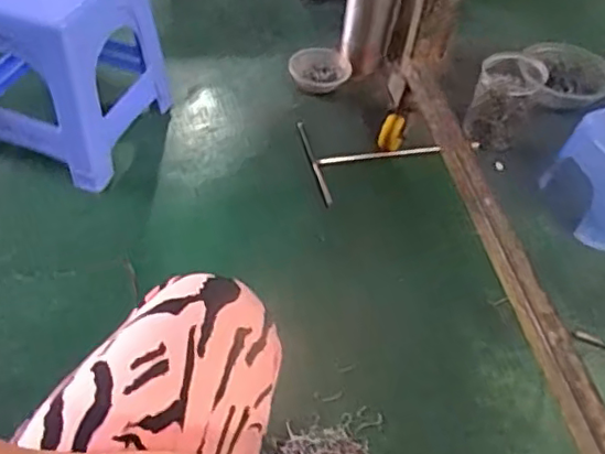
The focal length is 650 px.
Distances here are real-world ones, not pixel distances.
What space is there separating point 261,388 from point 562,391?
14.80 inches

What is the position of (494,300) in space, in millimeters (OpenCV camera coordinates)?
(263, 101, 954)

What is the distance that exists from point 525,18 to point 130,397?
1.368 metres

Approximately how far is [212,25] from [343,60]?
30.8 cm

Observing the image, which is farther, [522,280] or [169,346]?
[522,280]

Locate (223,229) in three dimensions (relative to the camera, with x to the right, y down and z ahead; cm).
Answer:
(-12.5, 0.4, 101.5)

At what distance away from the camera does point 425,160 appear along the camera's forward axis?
3.632ft

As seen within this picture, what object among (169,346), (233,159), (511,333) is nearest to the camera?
(169,346)

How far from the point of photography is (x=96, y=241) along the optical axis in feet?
3.138

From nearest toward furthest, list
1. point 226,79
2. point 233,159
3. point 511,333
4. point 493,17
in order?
1. point 511,333
2. point 233,159
3. point 226,79
4. point 493,17

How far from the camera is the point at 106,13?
93.9 centimetres

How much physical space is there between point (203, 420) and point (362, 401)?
17.58 inches

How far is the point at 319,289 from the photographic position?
985 millimetres

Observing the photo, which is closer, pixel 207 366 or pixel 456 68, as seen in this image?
pixel 207 366

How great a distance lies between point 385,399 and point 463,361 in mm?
118

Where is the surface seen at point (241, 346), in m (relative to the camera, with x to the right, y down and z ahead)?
(-0.040, 0.079, 0.432)

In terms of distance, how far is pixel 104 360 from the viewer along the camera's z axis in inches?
16.87

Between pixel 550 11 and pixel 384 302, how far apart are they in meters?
0.964

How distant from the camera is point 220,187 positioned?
1.082 m

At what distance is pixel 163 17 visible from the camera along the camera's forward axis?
133.3 centimetres

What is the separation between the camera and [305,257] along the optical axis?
3.412 feet

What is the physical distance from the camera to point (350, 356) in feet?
2.894

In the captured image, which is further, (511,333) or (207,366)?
(511,333)
